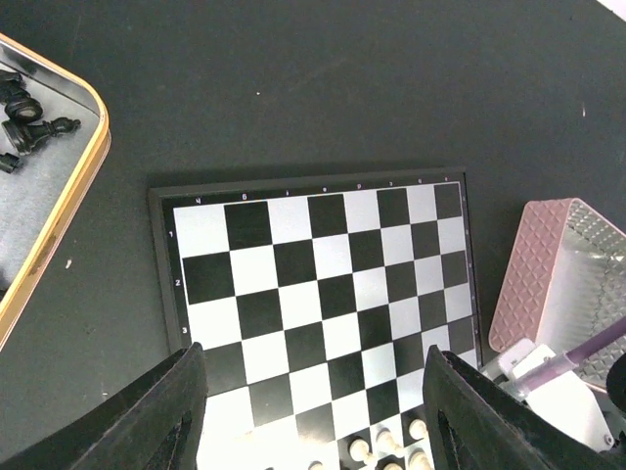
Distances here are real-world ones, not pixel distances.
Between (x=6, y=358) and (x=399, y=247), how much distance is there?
0.28 metres

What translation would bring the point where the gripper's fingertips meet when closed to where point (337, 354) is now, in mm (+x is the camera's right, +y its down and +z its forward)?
(18, 58, 204)

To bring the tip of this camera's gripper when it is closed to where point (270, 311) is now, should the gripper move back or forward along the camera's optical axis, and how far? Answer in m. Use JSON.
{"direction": "forward", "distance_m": 0.180}

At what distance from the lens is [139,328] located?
0.25m

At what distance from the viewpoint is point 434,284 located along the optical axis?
34.4 centimetres

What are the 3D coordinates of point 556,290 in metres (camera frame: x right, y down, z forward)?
(0.281, 0.061, 0.441)

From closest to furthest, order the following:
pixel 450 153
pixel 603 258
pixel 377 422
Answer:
pixel 377 422
pixel 450 153
pixel 603 258

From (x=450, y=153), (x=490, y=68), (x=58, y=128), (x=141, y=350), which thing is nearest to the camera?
(x=58, y=128)

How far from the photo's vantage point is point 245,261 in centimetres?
26.8

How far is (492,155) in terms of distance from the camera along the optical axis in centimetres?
40.1

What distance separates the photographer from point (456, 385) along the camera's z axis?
0.07 meters

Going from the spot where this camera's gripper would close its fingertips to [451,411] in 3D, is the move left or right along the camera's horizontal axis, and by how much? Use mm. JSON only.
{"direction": "right", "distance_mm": 27}

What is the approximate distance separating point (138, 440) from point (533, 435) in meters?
0.06

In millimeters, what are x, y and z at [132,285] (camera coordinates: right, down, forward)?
(-120, 31, 251)

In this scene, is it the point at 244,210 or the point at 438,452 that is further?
the point at 244,210

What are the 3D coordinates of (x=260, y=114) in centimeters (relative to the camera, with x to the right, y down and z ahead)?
(-4.1, -9.3, 29.0)

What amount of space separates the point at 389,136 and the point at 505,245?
181 millimetres

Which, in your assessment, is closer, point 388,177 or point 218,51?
point 218,51

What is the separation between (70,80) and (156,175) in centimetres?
7.8

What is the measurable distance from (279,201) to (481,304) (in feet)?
0.81

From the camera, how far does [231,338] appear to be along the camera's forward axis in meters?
0.26

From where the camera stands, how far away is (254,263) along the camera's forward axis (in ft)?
0.89

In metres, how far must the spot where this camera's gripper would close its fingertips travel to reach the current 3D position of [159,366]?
0.04

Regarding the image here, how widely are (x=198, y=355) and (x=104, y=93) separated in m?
0.22

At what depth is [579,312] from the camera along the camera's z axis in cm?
46.1

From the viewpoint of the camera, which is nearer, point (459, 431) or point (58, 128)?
point (459, 431)

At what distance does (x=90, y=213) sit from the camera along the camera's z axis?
0.789ft
